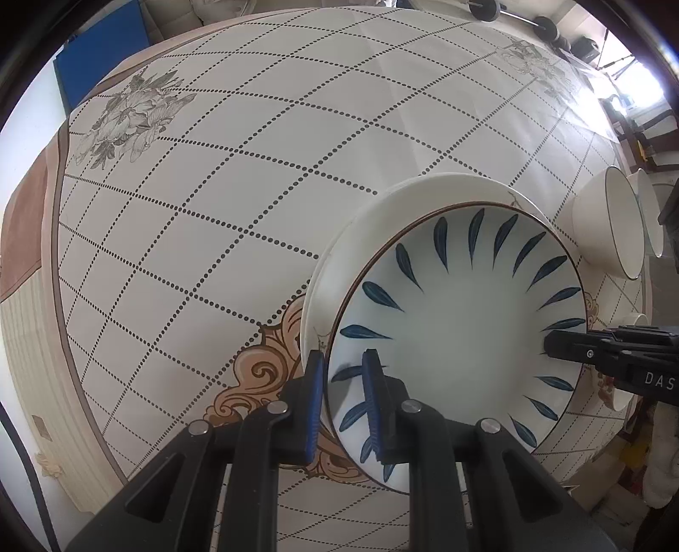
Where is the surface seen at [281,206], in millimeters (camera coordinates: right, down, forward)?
(-42, -58, 173)

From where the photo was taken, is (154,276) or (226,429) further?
(154,276)

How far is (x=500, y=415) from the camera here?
0.483ft

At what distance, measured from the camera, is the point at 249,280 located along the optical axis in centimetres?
17.5

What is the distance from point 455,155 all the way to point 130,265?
28.8 centimetres

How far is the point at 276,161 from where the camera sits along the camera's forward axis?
172 millimetres

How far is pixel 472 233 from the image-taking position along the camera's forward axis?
0.427 feet

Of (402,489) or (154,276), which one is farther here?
(154,276)

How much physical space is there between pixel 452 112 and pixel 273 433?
25.5cm

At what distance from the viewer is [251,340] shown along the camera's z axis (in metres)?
0.18

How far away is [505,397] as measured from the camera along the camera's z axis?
14.9 centimetres

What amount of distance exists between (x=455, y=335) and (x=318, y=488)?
17.9 centimetres

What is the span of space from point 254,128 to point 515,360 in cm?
26.3

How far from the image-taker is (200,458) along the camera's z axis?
0.172ft

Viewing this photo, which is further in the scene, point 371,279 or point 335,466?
point 335,466

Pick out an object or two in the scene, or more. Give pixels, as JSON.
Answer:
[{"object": "blue panel", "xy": [98, 55]}]

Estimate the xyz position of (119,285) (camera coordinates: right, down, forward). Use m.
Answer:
(-0.197, -0.004, 0.170)

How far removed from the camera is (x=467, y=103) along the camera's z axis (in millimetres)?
175
